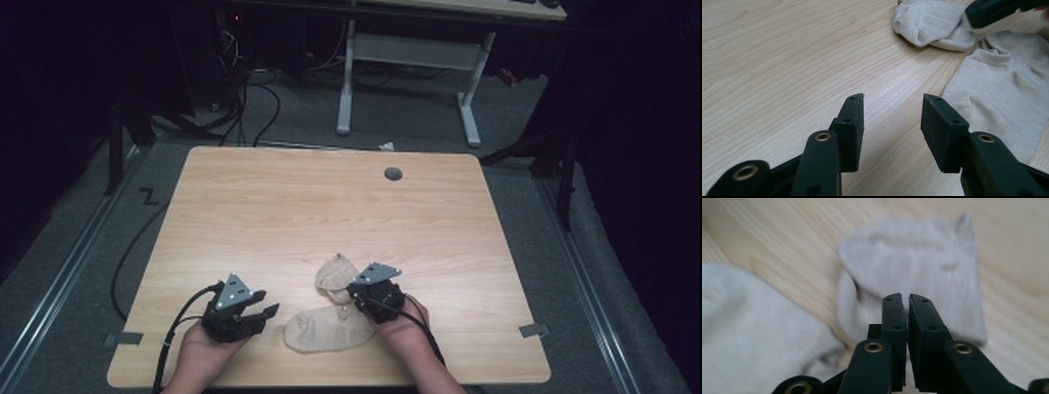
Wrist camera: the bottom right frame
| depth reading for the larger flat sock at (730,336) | 0.12 m |
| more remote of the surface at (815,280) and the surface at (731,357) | The surface at (815,280) |
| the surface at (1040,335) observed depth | 0.13 m |
